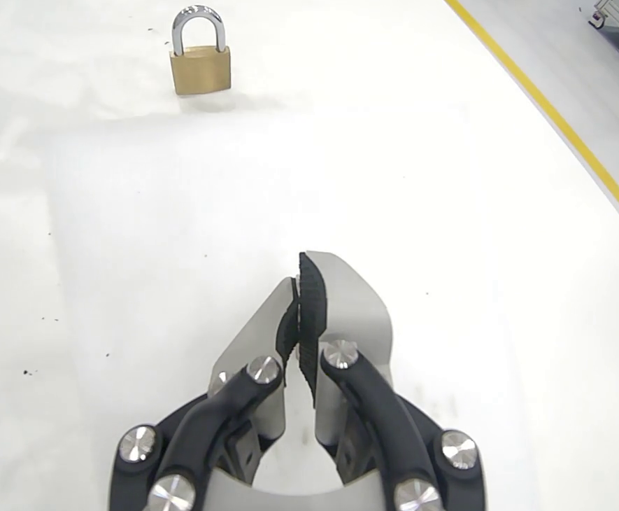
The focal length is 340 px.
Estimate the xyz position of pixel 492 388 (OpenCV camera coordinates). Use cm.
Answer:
(11.5, 8.2, 21.0)

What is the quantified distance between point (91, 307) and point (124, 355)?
3.5 cm

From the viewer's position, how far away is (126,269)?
0.191 meters

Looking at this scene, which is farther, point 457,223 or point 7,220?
point 457,223

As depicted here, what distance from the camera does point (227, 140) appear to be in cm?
25.3

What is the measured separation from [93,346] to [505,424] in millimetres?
244

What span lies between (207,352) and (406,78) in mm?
315

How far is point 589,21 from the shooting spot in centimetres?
234.9

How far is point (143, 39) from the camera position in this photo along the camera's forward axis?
11.25 inches

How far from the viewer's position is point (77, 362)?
0.162 metres

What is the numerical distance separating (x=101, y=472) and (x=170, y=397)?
4.6cm

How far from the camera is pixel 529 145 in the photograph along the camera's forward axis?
33.4cm

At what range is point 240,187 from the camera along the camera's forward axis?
0.776 feet

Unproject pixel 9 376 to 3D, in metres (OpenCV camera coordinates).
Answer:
(-0.156, 0.062, 0.152)

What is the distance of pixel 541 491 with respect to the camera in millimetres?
188

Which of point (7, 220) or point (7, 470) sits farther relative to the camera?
point (7, 220)

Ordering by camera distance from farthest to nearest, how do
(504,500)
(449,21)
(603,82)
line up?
(603,82), (449,21), (504,500)
